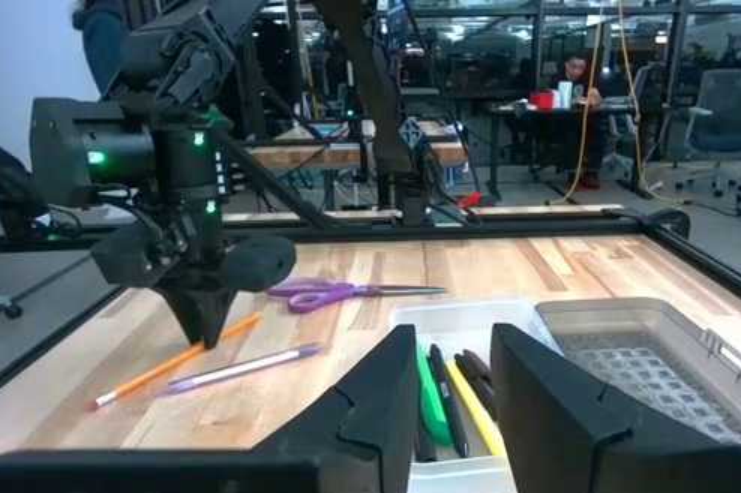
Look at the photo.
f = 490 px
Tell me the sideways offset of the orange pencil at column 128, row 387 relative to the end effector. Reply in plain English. Seen from the wrist camera, the orange pencil at column 128, row 387 is offset from the fingertips by 26.5 cm left.
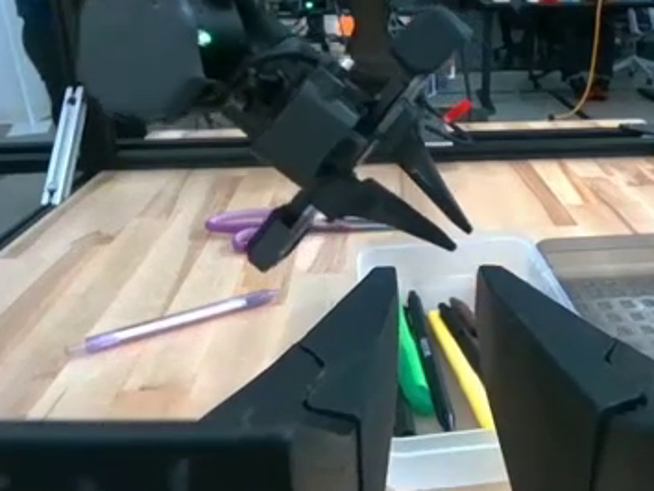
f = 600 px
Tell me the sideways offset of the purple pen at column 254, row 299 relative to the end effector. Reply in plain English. Seen from the wrist camera, the purple pen at column 254, row 299 is offset from the fingertips by 12.3 cm left.
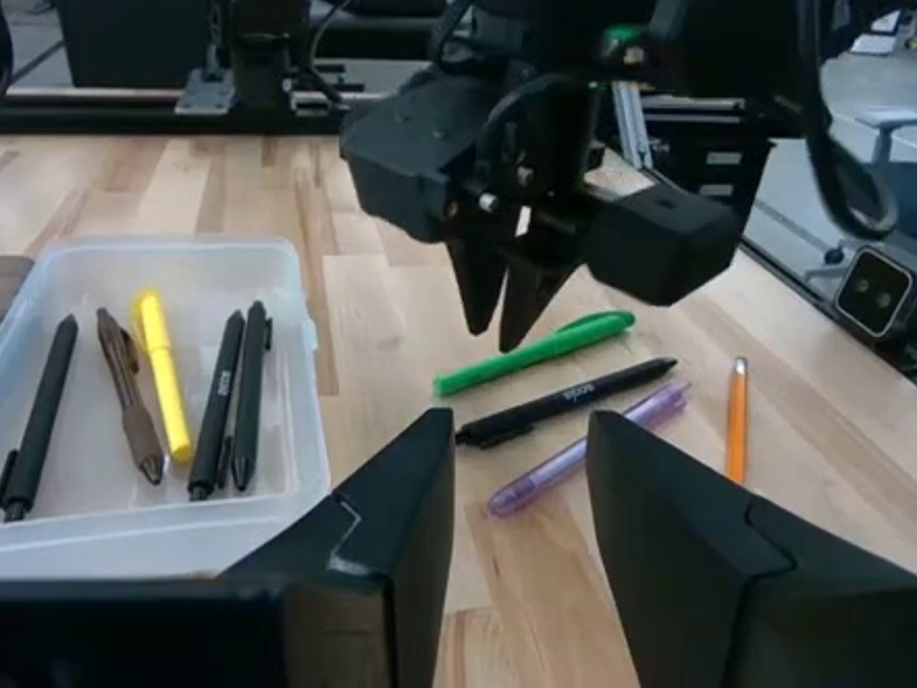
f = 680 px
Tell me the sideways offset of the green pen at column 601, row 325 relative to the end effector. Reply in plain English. Seen from the wrist camera, the green pen at column 601, row 325 is offset from the fingertips by 7.4 cm right.
